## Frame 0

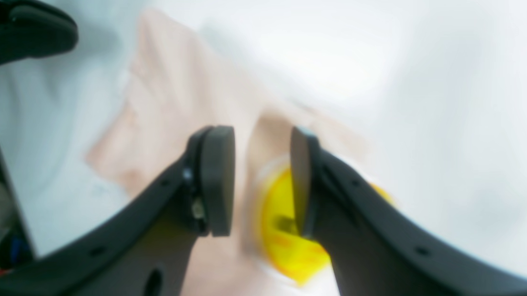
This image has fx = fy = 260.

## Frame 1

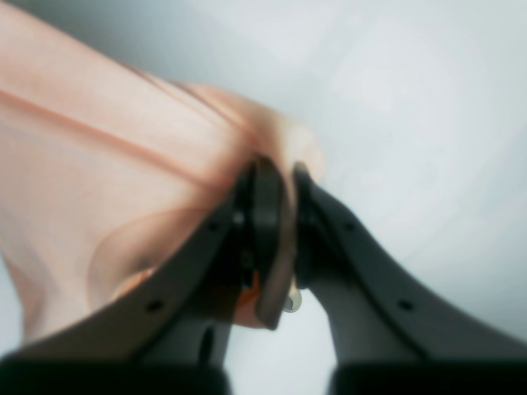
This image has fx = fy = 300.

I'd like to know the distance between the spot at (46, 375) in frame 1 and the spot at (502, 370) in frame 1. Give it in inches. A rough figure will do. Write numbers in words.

two inches

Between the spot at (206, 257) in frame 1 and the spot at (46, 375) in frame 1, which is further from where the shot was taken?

the spot at (206, 257) in frame 1

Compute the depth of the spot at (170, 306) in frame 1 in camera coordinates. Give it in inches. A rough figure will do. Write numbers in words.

two inches

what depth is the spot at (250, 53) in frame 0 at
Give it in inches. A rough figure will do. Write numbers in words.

eleven inches

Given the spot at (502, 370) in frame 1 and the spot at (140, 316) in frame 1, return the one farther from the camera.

the spot at (140, 316) in frame 1

